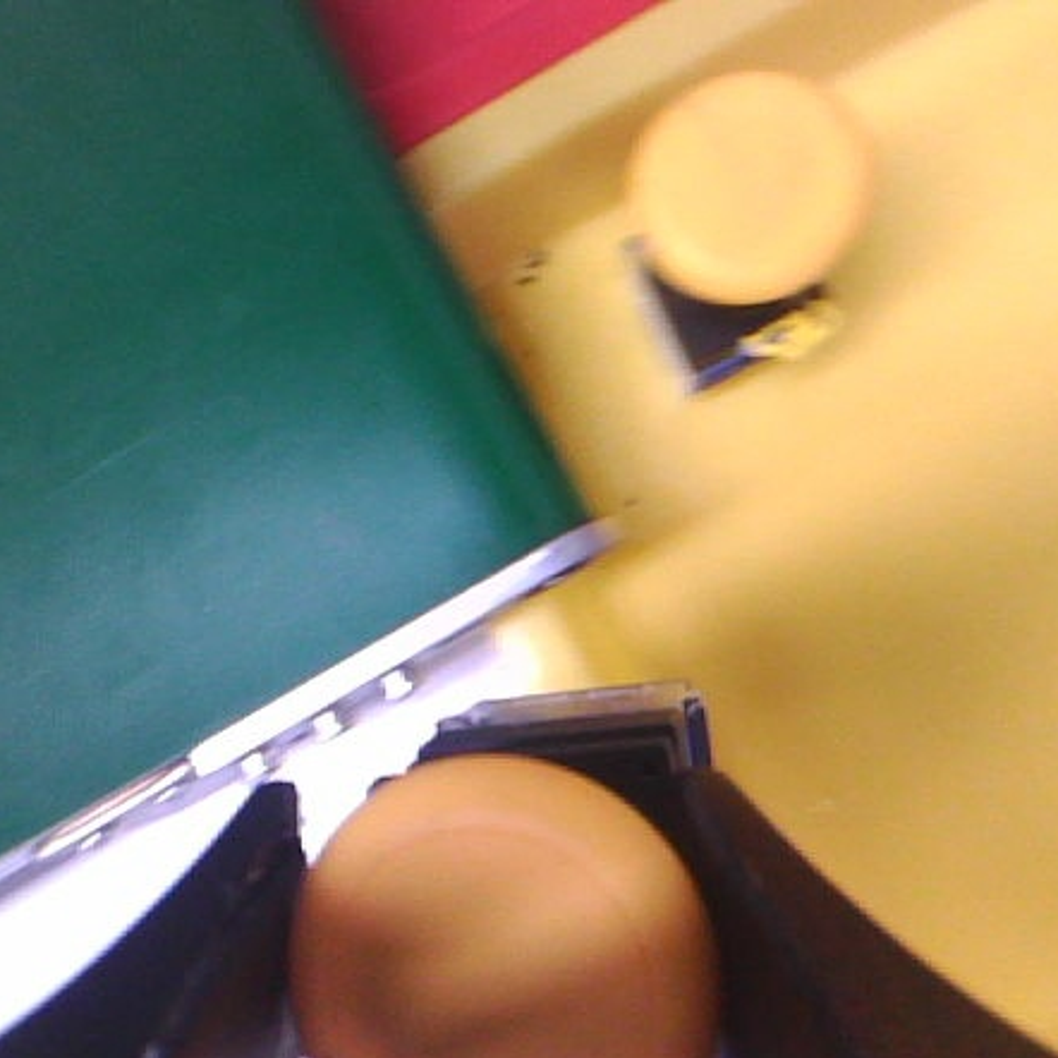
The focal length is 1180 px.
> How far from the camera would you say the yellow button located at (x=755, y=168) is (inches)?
7.7 in
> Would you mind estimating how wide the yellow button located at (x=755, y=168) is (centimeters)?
3.9 cm
